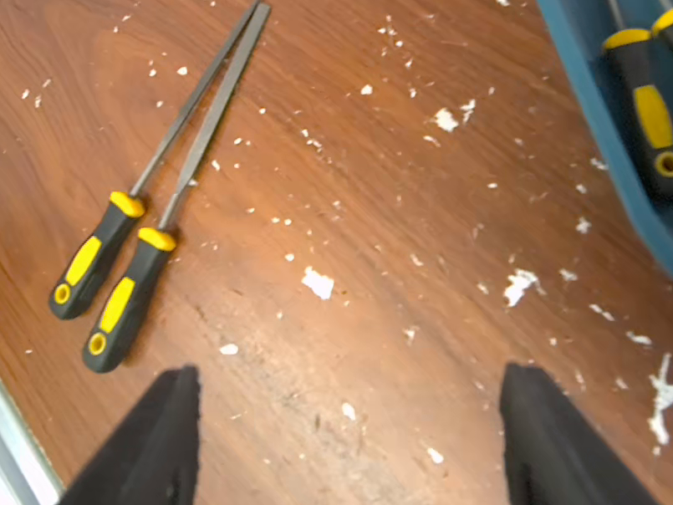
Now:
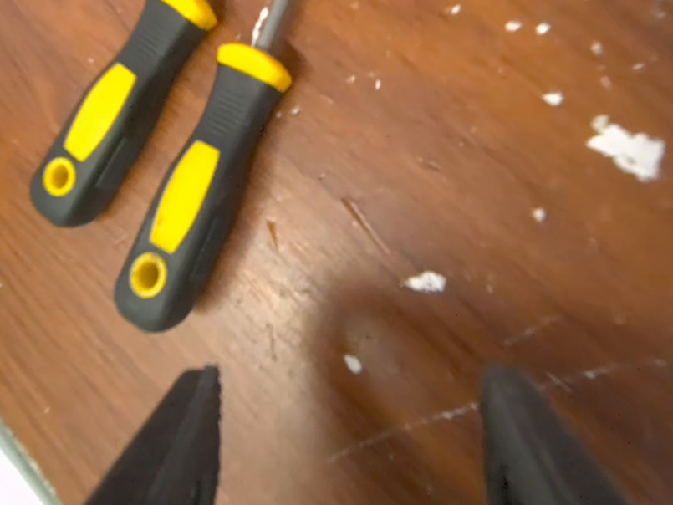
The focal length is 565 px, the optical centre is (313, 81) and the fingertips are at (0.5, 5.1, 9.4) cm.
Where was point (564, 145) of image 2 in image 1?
[292, 281]
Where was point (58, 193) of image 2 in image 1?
[61, 302]
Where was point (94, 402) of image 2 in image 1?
[74, 415]
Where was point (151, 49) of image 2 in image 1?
[109, 228]
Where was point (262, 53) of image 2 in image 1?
[159, 232]
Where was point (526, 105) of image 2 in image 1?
[278, 261]
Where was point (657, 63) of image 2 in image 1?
[333, 241]
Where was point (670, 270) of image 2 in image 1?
[332, 344]
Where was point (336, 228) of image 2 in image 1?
[191, 321]
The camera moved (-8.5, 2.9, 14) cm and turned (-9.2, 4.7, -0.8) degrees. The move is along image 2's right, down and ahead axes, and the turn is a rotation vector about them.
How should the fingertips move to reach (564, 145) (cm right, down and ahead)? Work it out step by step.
Same point in image 1: (292, 281)
Lens distortion: small
Without the rotation = (292, 281) rotated by (9.2, -4.7, 0.8) degrees = (245, 184)
Disparity in x = 245 - 564 = -319 px
Pixels from centre = 245 - 313 = -68 px
Depth = (focal length * move right - pixels from centre * move ahead) / disparity = (565 * (-8.5) - (-68) * 14) / (-319) = (-4802.5 - (-952)) / (-319) = -3850.5 / (-319) = 12.1 cm
Right of the camera = (x - centre x) * depth / focal length = (564 - 313) * 12.1 / 565 = 5.4 cm
Down from the camera = (y - centre y) * depth / focal length = (145 - 81) * 12.1 / 565 = 1.4 cm
Offset = (right, down, depth) - fingertips = (5.4, 1.4, 12.1) - (0.5, 5.1, 9.4) = (4.9, -3.7, 2.7) cm
Would the fingertips close on that exact spot? no
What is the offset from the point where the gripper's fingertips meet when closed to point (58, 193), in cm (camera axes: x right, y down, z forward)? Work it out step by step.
Same point in image 1: (61, 302)
Lens distortion: small, but non-square pixels can throw off triangulation
Estimated depth ~ 13.2 cm
Right of the camera = (x - centre x) * depth / focal length = (58 - 313) * 13.2 / 565 = -6.0 cm
Down from the camera = (y - centre y) * depth / focal length = (193 - 81) * 13.2 / 565 = 2.6 cm
Offset = (right, down, depth) - fingertips = (-6.0, 2.6, 13.2) - (0.5, 5.1, 9.4) = (-6.5, -2.5, 3.8) cm
Would the fingertips close on that exact spot? no
